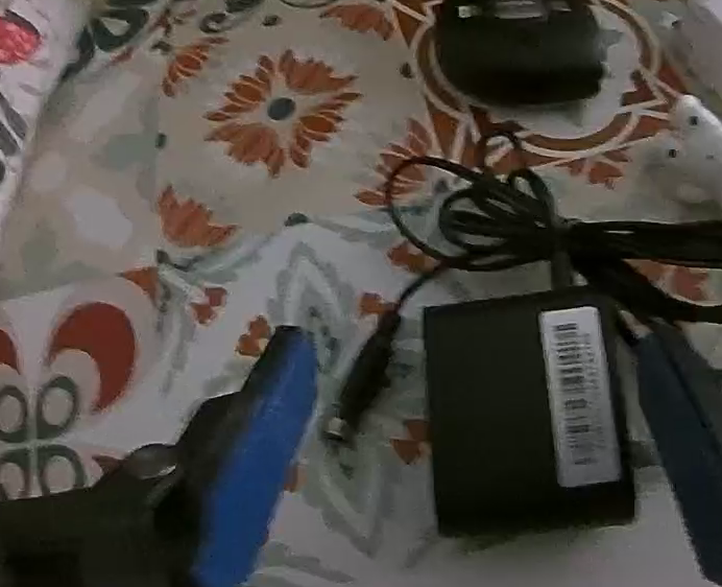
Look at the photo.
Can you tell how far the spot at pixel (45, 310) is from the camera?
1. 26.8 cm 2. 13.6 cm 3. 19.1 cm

3.

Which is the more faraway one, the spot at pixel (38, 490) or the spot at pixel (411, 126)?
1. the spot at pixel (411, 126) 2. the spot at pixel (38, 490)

1.

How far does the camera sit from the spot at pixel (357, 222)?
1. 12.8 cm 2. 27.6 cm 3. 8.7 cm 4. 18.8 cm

4.

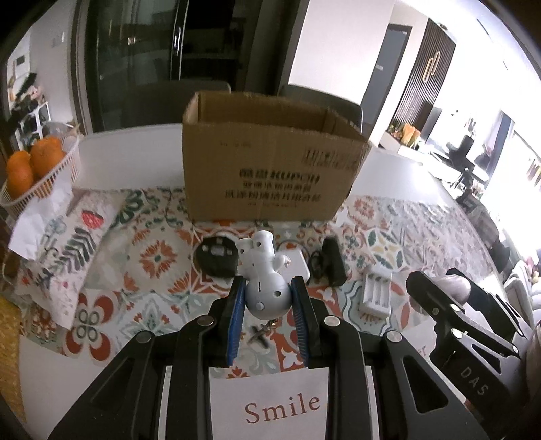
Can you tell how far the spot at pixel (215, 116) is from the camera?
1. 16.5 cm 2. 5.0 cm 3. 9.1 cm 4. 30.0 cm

4.

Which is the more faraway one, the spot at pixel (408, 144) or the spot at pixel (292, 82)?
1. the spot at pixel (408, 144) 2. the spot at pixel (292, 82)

1.

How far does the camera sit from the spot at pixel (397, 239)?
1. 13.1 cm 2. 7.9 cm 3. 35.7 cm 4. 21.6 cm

3.

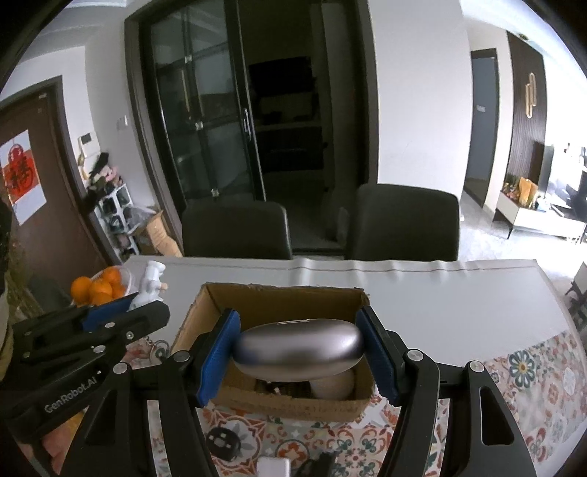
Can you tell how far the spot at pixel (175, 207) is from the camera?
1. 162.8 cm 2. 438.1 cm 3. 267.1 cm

1.

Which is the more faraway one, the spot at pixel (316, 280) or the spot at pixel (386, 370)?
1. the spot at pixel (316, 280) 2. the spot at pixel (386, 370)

1.

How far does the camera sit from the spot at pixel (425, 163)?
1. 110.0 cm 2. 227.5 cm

1.

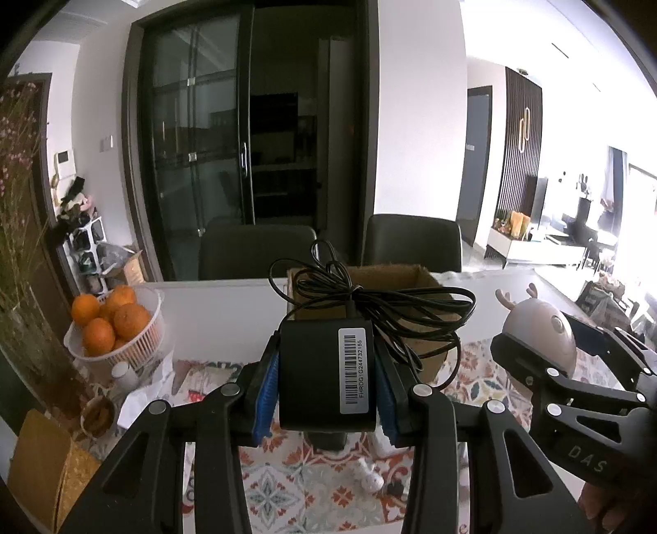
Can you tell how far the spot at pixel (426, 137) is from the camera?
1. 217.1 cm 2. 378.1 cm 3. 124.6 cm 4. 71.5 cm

3.

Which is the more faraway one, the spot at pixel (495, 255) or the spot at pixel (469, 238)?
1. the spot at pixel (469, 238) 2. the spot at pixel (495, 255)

1.

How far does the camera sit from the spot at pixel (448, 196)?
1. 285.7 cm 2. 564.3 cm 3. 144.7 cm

3.

